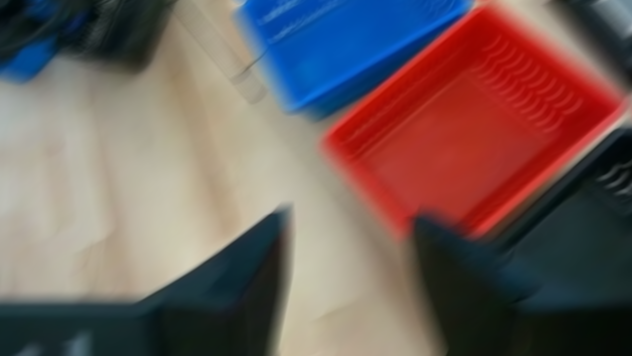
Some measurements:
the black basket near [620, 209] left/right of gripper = Right
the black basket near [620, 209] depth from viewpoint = 25.6 cm
